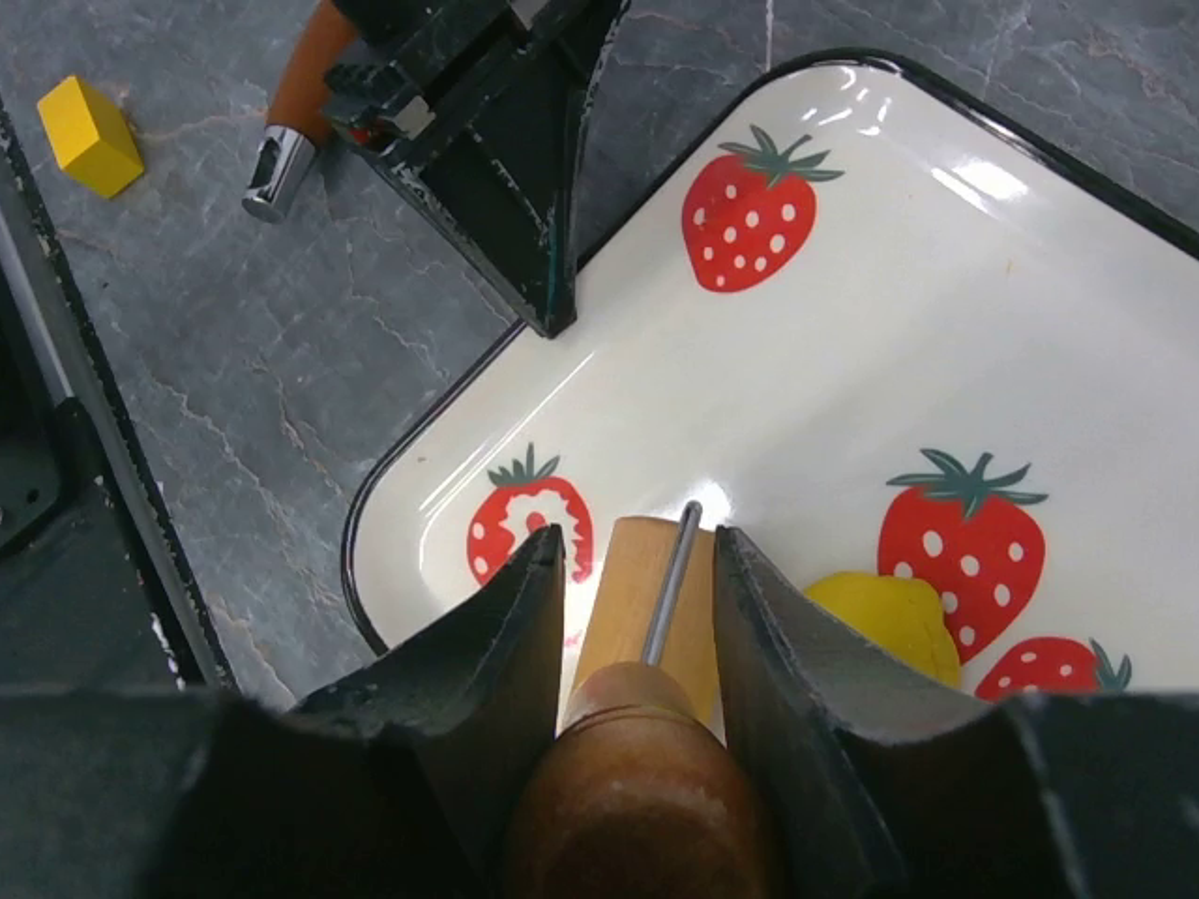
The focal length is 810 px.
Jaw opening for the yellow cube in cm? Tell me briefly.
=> My estimate is 3.5 centimeters.
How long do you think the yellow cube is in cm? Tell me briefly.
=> It's 5.7 centimeters long.
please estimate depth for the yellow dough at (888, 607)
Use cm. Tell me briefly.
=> The yellow dough at (888, 607) sits about 22.6 centimeters away.
